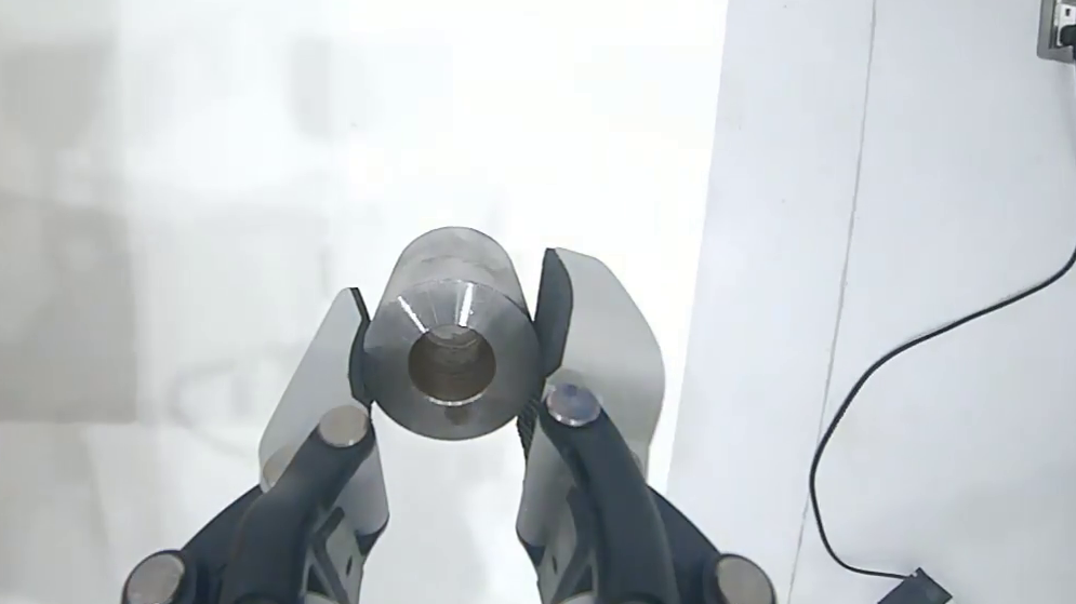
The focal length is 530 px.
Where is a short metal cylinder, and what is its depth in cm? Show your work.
Location: (451, 351)
Edge pixels: (365, 337), (533, 329)
Apparent size = √((533 - 365)² + (337 - 329)²) = 168 px
Physical size ≈ 3.3 cm
Distance = focal length × physical size / apparent size = 530 × 3.3 / 168 = 10.4 cm
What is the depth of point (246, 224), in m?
0.24
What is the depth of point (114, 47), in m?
0.23
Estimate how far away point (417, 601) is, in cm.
28.0
